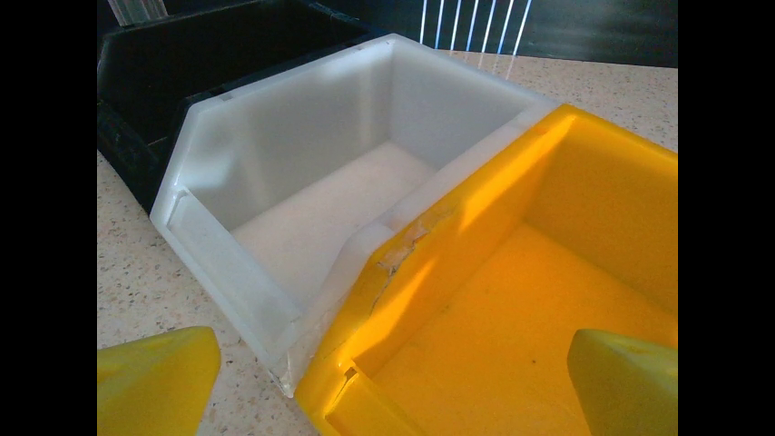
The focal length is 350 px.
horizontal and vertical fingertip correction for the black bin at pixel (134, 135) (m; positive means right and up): [-0.15, 0.02]
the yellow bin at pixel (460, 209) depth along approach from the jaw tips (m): 0.05
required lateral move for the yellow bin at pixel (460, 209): right
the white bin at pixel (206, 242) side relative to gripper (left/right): left
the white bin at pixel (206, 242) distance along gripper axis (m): 0.07
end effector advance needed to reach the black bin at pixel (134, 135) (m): 0.13
